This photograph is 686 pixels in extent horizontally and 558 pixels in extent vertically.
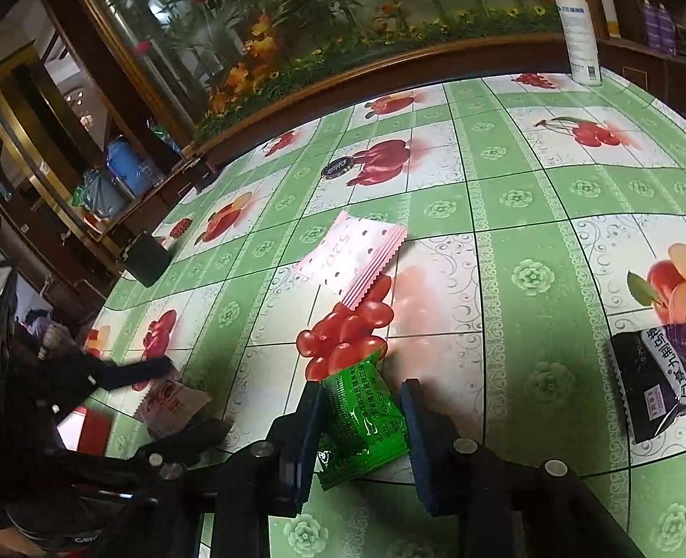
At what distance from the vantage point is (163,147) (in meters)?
1.272

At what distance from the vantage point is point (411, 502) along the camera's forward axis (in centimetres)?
9.1

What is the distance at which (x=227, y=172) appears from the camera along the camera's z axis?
52.6 centimetres

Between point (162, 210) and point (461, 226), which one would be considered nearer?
point (461, 226)

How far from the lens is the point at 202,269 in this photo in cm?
29.6

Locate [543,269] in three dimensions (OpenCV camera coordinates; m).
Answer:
(0.100, -0.007, 0.132)

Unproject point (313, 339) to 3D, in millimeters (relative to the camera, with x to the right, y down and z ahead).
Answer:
(-16, 33, 166)

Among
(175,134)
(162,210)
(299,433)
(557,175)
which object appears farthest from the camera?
(162,210)

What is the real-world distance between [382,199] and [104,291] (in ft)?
13.031

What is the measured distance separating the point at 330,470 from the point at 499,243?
141 mm

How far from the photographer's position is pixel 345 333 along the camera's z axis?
15.9cm

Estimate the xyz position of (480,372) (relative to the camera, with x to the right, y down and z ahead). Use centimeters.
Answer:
(5.7, 3.8, 11.5)

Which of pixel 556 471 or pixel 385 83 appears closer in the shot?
pixel 556 471

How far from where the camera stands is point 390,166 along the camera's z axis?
0.865 ft

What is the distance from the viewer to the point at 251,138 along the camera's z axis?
1171 millimetres

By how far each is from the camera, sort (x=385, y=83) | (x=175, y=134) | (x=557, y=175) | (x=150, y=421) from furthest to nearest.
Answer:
(x=175, y=134)
(x=385, y=83)
(x=557, y=175)
(x=150, y=421)

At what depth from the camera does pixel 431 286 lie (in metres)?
0.156

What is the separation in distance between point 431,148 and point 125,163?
5.382 feet

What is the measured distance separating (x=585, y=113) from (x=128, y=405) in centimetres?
52.3

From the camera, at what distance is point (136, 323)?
30.4cm

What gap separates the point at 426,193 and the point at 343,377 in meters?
0.150

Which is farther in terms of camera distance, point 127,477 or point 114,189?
point 114,189

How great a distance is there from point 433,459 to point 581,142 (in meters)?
0.265
